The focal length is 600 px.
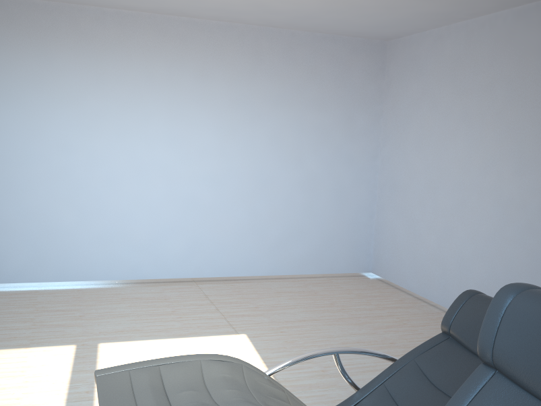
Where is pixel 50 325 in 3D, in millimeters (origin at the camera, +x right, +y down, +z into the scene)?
(-1887, 1051, 5130)

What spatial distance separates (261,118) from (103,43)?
190 centimetres

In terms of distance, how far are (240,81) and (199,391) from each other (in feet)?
16.2

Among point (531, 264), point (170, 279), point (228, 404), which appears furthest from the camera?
point (170, 279)

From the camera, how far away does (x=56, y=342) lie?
4.72 m

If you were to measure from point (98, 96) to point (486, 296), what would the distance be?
4696 millimetres

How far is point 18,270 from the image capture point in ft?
20.6

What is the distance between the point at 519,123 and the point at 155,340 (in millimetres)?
3615

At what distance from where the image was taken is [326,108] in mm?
7193

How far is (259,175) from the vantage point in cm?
702

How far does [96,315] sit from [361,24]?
158 inches

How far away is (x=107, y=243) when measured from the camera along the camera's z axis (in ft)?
21.5

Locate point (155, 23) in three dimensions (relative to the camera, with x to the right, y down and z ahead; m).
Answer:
(-1.22, -1.92, 6.45)

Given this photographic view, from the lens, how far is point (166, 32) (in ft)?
21.3

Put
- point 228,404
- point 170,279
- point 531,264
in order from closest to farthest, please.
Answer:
1. point 228,404
2. point 531,264
3. point 170,279

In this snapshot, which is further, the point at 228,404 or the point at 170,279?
the point at 170,279

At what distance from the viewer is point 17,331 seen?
494 centimetres

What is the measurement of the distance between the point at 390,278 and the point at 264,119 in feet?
7.99

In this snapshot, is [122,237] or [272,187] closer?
[122,237]

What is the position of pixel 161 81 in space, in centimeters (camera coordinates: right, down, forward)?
(-118, -132, 653)

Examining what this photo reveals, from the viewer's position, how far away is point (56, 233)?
6368mm

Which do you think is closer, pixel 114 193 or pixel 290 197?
pixel 114 193

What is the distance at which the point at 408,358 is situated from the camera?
118 inches
